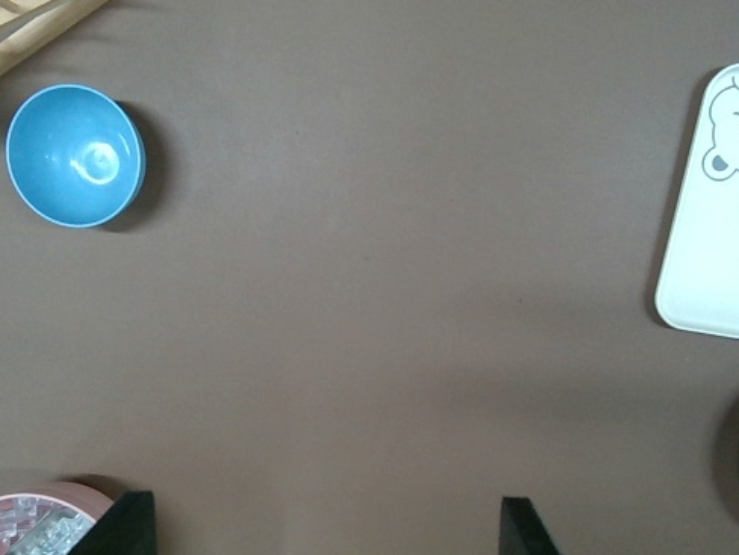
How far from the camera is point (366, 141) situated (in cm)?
60.7

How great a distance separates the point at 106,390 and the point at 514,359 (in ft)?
1.483

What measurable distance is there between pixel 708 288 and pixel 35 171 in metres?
0.699

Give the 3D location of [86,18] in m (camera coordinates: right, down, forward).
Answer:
(-0.288, -0.263, 0.604)

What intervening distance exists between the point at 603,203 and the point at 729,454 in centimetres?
31.0

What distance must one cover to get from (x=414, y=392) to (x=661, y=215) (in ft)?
1.031

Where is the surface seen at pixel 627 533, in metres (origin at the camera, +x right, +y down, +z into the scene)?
(0.290, 0.287, 0.641)

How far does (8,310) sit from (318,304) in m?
0.345

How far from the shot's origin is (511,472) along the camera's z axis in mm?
638

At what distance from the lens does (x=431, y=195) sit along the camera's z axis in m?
0.610

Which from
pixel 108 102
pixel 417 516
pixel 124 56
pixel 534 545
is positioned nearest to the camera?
pixel 534 545

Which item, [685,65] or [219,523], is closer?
[685,65]

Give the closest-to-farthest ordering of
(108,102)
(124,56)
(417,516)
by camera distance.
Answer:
(108,102) < (124,56) < (417,516)

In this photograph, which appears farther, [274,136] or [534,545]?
[274,136]

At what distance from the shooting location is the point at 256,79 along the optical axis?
1.983ft

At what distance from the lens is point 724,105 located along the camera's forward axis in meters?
0.587

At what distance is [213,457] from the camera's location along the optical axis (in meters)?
0.650

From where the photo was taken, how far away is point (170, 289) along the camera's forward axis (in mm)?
631

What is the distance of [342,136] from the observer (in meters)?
0.607

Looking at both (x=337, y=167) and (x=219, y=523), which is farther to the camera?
(x=219, y=523)

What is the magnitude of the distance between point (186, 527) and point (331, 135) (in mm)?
469

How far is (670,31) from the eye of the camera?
1.918 feet

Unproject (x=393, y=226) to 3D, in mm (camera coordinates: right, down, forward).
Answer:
(25, -53, 615)
